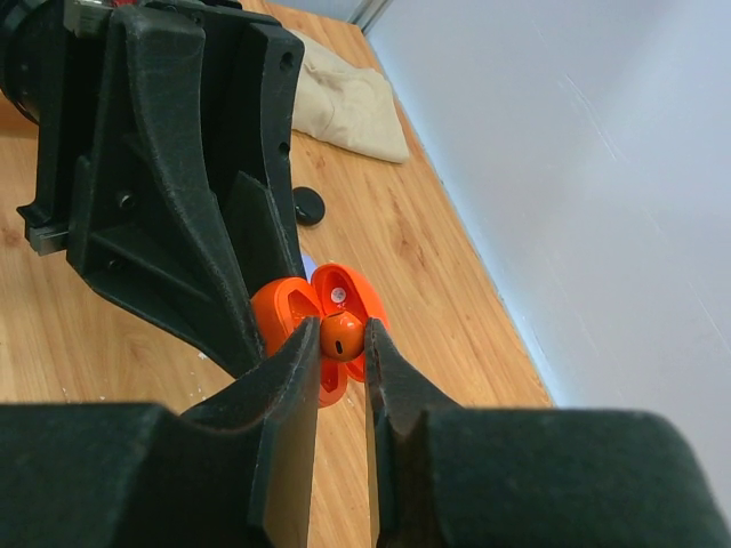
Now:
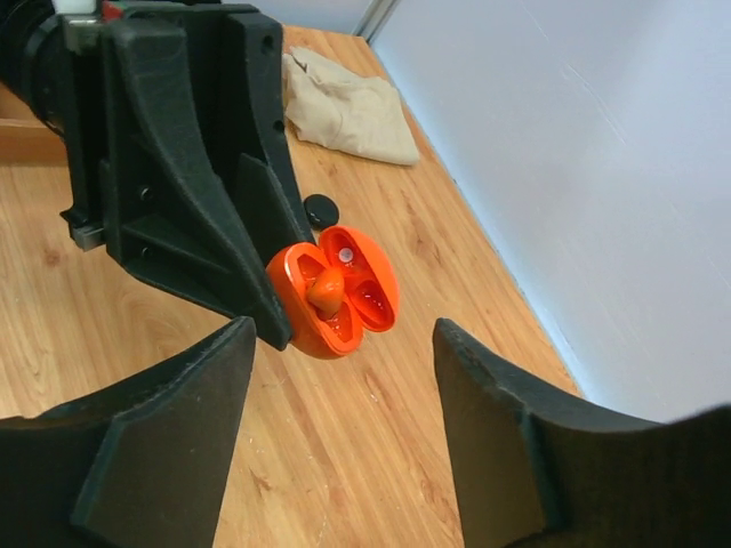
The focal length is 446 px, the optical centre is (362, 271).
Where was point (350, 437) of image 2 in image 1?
[324, 444]
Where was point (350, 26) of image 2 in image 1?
[345, 14]
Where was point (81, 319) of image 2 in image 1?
[42, 308]
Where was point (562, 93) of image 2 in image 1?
[557, 102]
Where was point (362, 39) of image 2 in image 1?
[357, 28]
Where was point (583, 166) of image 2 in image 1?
[572, 178]
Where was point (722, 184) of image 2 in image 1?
[706, 208]
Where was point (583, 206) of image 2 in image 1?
[568, 217]
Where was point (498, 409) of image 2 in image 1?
on the gripper
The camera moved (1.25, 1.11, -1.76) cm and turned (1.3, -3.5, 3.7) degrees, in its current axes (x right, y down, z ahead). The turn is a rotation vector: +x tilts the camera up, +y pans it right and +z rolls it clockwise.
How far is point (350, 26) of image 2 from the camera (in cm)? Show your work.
In image 1: (345, 14)
Lens distortion: small
Corrected for the turn = (345, 14) rotated by (-1.3, 3.5, -3.7) degrees = (356, 28)
Shift in x = 356 - 350 = 6 px, too small to triangulate
Estimated depth ≈ 83.0 cm
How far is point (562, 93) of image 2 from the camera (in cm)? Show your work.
In image 1: (557, 102)
Lens distortion: small
Corrected for the turn = (557, 102) rotated by (-1.3, 3.5, -3.7) degrees = (577, 96)
Shift in x = 577 - 562 = 15 px
Pixels from centre = 577 - 362 = 215 px
Depth = (focal length · move right - pixels from centre · move ahead) / shift = (446 · 1.25 - 215 · (-1.76)) / 15 = (557.5 - (-378.4)) / 15 = 935.9 / 15 = 62.4 cm
